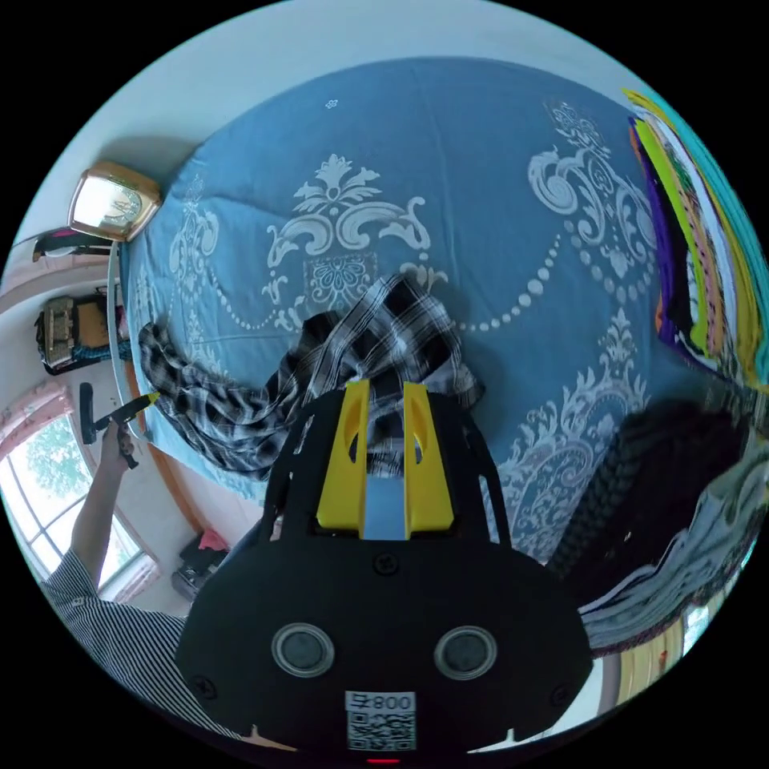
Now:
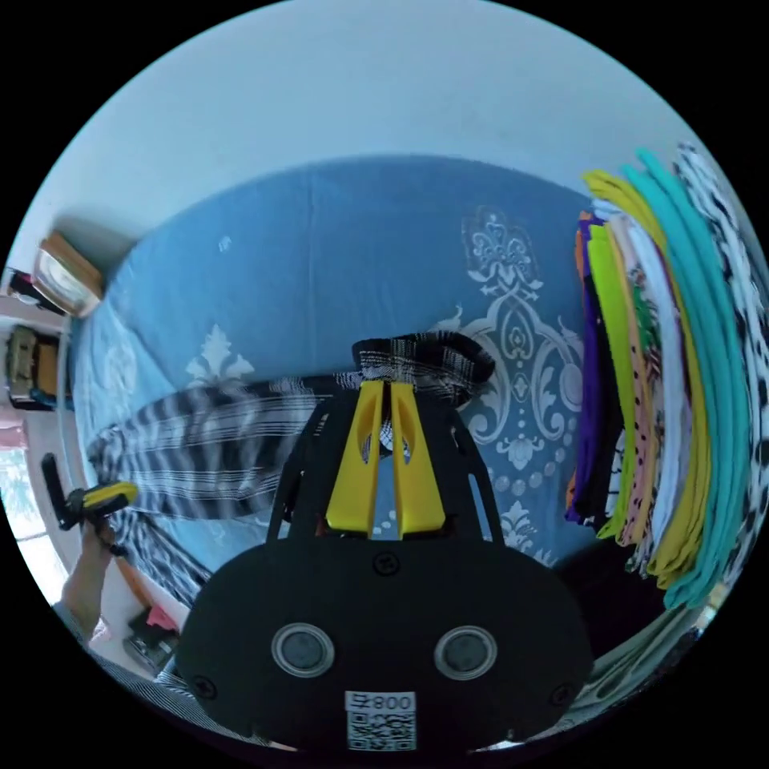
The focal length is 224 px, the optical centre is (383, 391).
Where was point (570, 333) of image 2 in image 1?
[637, 189]
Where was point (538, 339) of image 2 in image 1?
[615, 183]
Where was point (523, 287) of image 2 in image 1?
[597, 148]
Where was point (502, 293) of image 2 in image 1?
[583, 147]
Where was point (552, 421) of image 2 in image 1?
[637, 246]
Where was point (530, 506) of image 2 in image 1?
[631, 319]
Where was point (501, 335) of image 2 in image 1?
[589, 171]
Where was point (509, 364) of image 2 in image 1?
[599, 192]
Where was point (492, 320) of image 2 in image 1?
[580, 160]
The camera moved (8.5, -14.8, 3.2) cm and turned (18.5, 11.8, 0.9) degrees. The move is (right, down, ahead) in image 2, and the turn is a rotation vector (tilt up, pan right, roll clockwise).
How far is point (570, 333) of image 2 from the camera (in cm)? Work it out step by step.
Match in image 1: (637, 189)
Lens distortion: too large to triangulate
Depth ~ 18.8 cm
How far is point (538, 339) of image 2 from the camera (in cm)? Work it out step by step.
Match in image 1: (615, 183)
Lens distortion: too large to triangulate
Depth ~ 19.1 cm
